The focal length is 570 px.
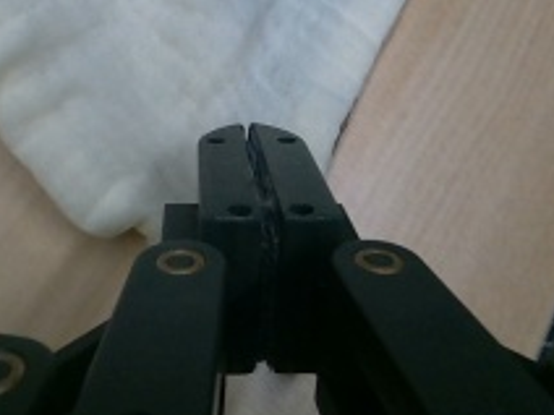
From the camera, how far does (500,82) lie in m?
0.14

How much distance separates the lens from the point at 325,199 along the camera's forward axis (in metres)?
0.08

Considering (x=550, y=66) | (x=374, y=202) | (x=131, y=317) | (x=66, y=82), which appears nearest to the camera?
(x=131, y=317)

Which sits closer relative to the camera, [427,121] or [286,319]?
[286,319]

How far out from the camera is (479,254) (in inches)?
5.13

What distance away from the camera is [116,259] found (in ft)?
0.33

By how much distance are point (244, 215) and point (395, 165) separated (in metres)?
0.06

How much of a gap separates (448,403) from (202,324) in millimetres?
25

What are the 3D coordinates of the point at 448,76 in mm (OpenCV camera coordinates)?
(39, -30, 136)

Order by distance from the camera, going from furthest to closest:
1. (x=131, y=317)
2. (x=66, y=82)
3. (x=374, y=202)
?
(x=374, y=202) > (x=66, y=82) > (x=131, y=317)

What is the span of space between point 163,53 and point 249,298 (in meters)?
0.06

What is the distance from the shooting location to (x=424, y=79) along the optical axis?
0.13m

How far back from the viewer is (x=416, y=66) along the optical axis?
0.437ft

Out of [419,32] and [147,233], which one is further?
[419,32]

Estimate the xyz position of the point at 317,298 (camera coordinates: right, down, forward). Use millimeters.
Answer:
(5, 13, 80)

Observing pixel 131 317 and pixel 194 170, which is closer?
pixel 131 317

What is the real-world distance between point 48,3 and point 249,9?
42mm

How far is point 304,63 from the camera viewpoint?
0.12 m

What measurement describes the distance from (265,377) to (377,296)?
4.8 centimetres

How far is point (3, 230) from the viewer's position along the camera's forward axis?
9.6 cm

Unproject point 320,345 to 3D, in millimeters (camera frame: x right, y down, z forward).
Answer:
(6, 19, 82)

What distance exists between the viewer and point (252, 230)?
0.08m

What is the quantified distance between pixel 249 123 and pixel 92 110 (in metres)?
0.03
